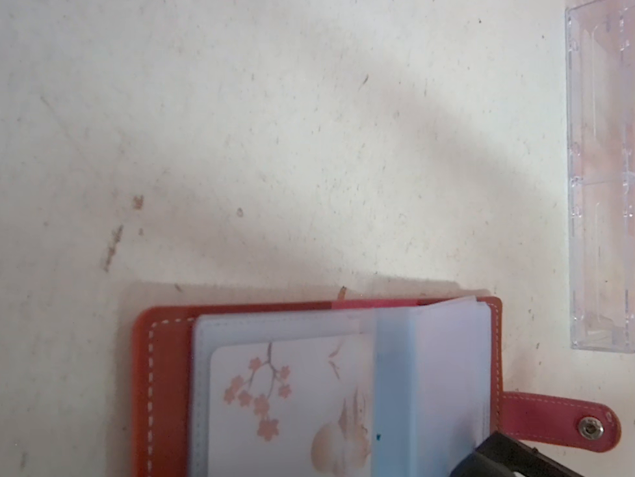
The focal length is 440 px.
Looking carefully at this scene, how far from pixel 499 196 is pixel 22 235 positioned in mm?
190

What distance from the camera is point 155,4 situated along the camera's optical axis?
0.109 metres

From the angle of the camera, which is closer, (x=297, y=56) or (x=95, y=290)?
(x=95, y=290)

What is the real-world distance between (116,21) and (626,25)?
11.90 inches

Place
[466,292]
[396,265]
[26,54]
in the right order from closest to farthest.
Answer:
[26,54] → [396,265] → [466,292]

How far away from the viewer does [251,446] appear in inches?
4.11

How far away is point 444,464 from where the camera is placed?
148 mm

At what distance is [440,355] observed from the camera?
0.149 metres

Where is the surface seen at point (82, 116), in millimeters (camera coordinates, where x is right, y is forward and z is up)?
(-49, 97, 23)

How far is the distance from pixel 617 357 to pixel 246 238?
0.332 meters

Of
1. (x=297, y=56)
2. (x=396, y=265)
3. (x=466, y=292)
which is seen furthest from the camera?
(x=466, y=292)

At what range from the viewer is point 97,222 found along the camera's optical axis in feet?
0.318

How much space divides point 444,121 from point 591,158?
0.509 feet

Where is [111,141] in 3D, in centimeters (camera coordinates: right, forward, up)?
(-4.4, 10.0, 1.9)

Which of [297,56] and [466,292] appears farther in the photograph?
[466,292]

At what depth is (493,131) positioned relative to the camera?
0.207 m

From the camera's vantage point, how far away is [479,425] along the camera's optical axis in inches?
6.58

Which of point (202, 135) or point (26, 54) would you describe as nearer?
point (26, 54)

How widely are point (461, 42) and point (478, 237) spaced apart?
0.079 m

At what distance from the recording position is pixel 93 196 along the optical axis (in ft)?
0.318

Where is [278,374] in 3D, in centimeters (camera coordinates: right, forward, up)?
(-1.0, 11.0, -3.3)

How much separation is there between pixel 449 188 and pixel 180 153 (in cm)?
11.3

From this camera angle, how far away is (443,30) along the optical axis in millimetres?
184
